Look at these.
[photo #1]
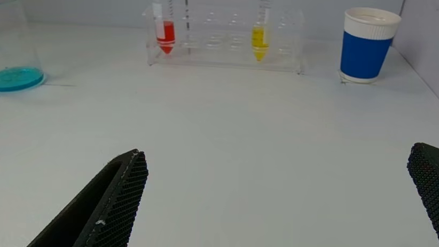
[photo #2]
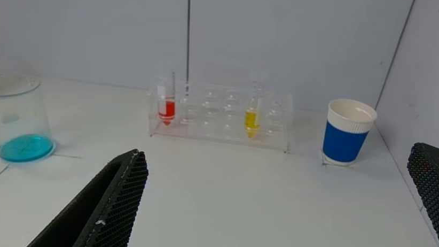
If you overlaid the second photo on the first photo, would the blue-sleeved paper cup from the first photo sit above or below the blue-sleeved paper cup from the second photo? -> Above
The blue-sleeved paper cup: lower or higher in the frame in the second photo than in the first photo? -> Lower
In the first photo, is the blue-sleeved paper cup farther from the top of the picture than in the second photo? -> No
